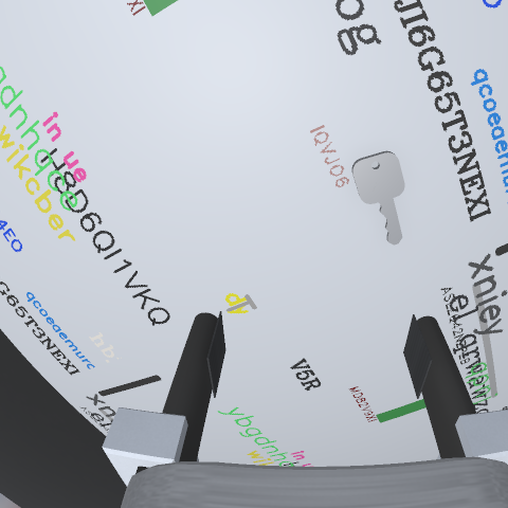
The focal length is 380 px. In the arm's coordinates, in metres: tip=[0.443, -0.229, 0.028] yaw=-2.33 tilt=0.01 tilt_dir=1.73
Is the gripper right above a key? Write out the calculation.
Key: at (381, 187)
Going straight down, the gripper lands at: (312, 256)
Gap right in the image ≈ 0.031 m
Gap up in the image ≈ 0.041 m
Image right, in the arm's axes = (cos(yaw), sin(yaw)) = (cos(-2.33), sin(-2.33)) = (-0.688, -0.725)
Image up, in the arm's axes = (-sin(yaw), cos(yaw)) = (0.725, -0.688)
Move = gap right · image right + gap up · image up = 0.031 · (-0.688, -0.725) + 0.041 · (0.725, -0.688) = (0.008, -0.051) m
New position = tip + move = (0.443, -0.229) + (0.008, -0.051) = (0.451, -0.280) m
Length of the move = √(0.008² + (-0.051)²) = 0.052 m
Lined up (within 0.02 m)? 0.052 ≥ 0.02, so no
